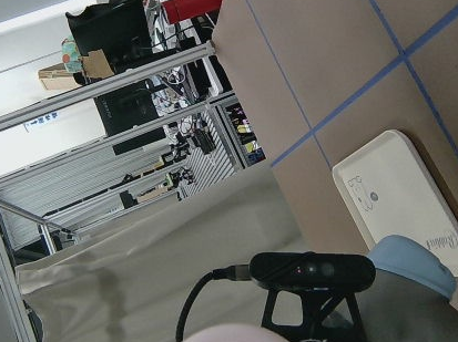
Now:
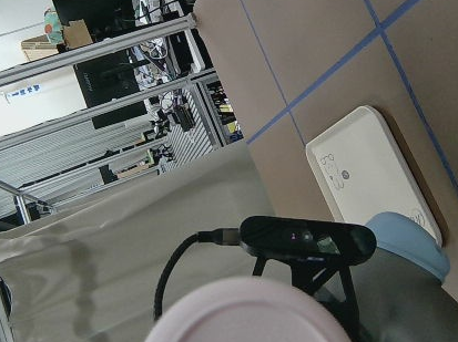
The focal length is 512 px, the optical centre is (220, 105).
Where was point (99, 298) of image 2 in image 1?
[128, 325]
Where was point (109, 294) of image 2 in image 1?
[138, 321]
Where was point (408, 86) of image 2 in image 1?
[434, 111]
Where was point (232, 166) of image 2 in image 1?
[255, 188]
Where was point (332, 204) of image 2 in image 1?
[361, 225]
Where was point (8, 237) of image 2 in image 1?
[37, 267]
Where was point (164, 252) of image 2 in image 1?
[191, 277]
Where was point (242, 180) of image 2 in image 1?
[265, 202]
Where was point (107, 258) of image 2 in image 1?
[134, 285]
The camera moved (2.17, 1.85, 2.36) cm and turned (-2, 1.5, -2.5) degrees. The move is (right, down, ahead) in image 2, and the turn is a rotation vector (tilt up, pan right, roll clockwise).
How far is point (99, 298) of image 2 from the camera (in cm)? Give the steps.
Match in image 1: (128, 325)
Lens distortion: small
With the camera's turn undone = (128, 325) rotated by (2, -1.5, 2.5) degrees = (106, 301)
Shift in x = 106 - 99 = 7 px, too small to triangulate
Estimated depth ≈ 180.2 cm
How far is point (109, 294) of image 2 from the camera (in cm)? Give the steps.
Match in image 1: (138, 321)
Lens distortion: small
With the camera's turn undone = (138, 321) rotated by (2, -1.5, 2.5) degrees = (117, 297)
Shift in x = 117 - 109 = 8 px, too small to triangulate
Estimated depth ≈ 181.0 cm
